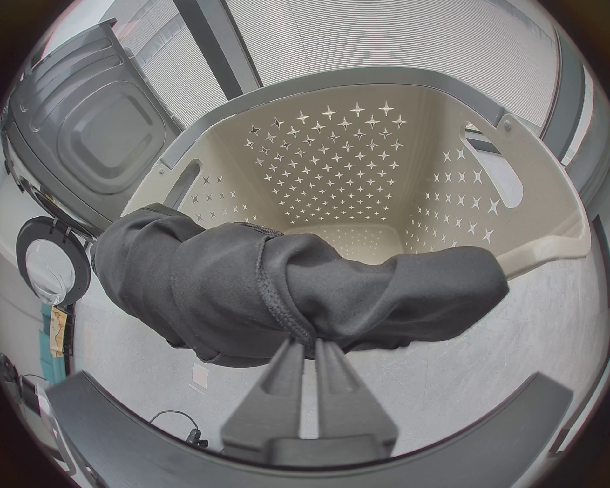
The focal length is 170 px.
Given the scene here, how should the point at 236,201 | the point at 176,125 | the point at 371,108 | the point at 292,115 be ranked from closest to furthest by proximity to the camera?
1. the point at 371,108
2. the point at 292,115
3. the point at 236,201
4. the point at 176,125

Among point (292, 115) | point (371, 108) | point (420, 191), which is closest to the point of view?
point (371, 108)

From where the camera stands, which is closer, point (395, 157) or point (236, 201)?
point (395, 157)

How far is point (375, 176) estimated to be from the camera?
27.9 centimetres

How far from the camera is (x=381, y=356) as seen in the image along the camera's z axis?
28.3 centimetres

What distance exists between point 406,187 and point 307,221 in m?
0.260

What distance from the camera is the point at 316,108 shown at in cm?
19.2

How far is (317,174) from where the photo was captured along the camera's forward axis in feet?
0.990

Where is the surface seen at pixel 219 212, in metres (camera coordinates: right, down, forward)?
(-0.148, -0.055, 0.265)

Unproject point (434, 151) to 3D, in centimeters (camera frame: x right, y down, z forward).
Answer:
(18.5, -13.2, 17.8)

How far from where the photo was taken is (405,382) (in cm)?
24.3

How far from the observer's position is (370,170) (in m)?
0.271

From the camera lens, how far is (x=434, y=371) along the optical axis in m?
0.233

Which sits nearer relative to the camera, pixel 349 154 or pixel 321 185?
pixel 349 154

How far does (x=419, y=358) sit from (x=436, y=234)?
0.855ft

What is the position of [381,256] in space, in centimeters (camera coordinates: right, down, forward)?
(18.7, 3.1, 37.8)

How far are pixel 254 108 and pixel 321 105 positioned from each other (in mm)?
97

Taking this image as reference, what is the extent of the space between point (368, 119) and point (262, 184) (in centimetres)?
23.0

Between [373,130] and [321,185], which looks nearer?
[373,130]

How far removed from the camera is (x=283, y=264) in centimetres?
7.5

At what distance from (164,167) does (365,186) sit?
33.7cm

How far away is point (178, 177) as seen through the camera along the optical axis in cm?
18.6
